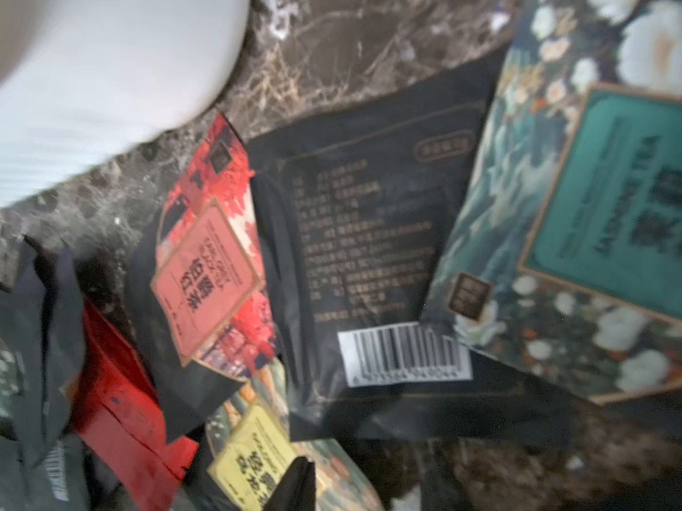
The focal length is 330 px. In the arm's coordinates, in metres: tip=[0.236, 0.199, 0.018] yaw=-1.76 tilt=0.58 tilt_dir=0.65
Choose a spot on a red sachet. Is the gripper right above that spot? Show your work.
Red sachet: pixel (118, 420)
Where the gripper would land: (378, 449)
Gap right in the picture ≈ -0.118 m
Gap up in the picture ≈ -0.011 m, after correcting for the viewing angle (in raw pixels, the point is above the landing spot)
Picture right, in the arm's axes = (cos(yaw), sin(yaw)) = (cos(-1.76), sin(-1.76)) = (-0.188, -0.982)
Picture up, in the arm's axes = (-sin(yaw), cos(yaw)) = (0.982, -0.188)
Move = gap right · picture right + gap up · picture up = -0.118 · (-0.188, -0.982) + (-0.011) · (0.982, -0.188) = (0.011, 0.118) m
Target = tip + move = (0.236, 0.199) + (0.011, 0.118) = (0.247, 0.317) m
Length of the move = √(0.011² + 0.118²) = 0.119 m
Lined up (within 0.02 m)? 0.119 ≥ 0.02, so no
